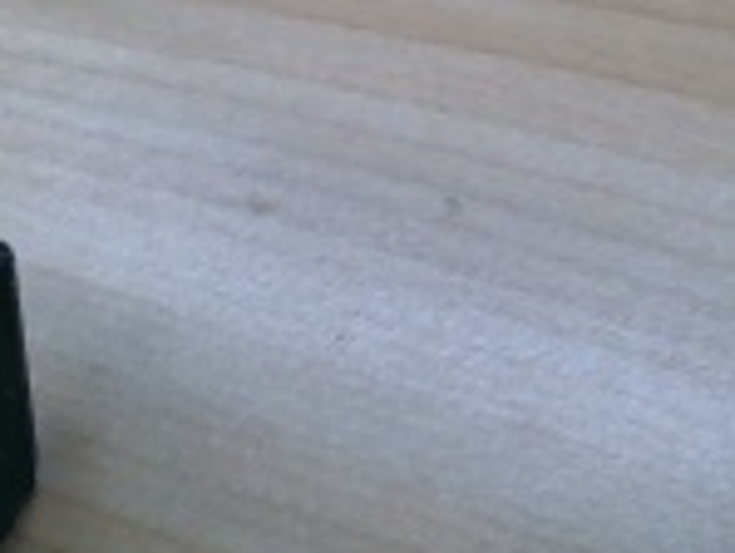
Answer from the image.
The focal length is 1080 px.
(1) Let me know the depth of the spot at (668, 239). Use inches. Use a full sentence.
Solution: The range from the camera to the spot at (668, 239) is 4.4 in.
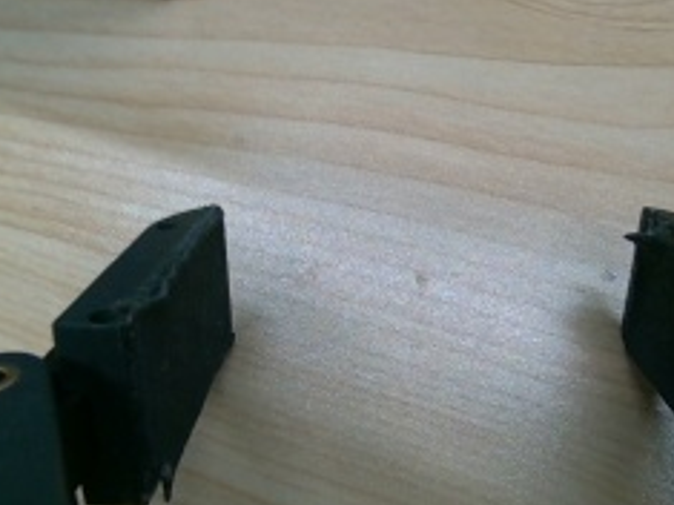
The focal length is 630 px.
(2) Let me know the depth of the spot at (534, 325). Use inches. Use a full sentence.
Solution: The range from the camera to the spot at (534, 325) is 4.1 in.
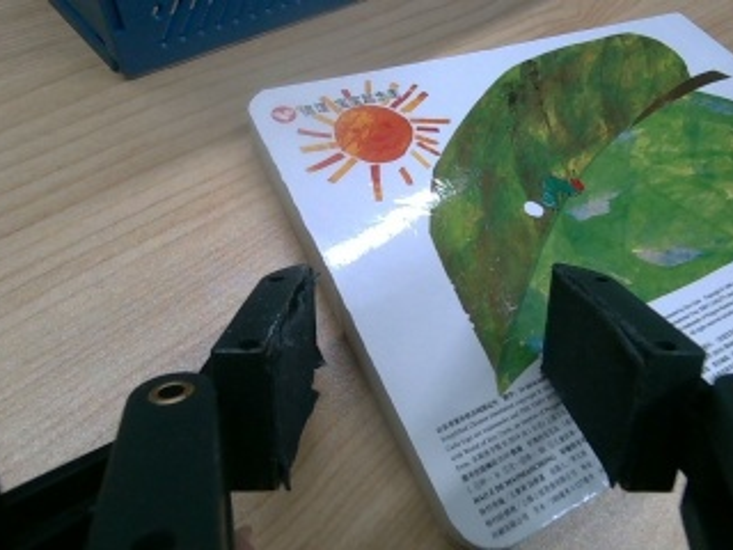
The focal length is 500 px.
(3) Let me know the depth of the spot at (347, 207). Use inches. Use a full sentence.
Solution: The range from the camera to the spot at (347, 207) is 4.6 in.
